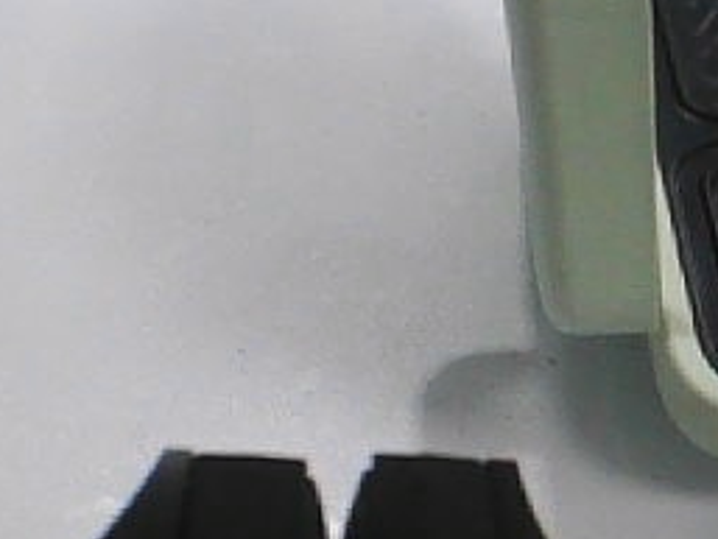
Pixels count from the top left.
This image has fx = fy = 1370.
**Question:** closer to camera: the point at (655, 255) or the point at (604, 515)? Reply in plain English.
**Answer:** It looks like the point at (655, 255) is nearer.

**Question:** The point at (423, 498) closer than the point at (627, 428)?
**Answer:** Yes.

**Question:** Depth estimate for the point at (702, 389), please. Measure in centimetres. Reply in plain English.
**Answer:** It's 41.3 cm away.

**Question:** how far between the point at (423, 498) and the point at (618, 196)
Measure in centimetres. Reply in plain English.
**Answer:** Best guess: 23.8 cm.

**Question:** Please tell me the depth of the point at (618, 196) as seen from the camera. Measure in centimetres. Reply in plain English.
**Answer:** 33.7 cm or so.

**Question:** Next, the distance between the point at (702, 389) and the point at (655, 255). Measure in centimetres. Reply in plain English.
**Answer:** Approximately 7.7 cm.

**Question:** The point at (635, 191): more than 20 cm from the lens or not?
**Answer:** Yes.

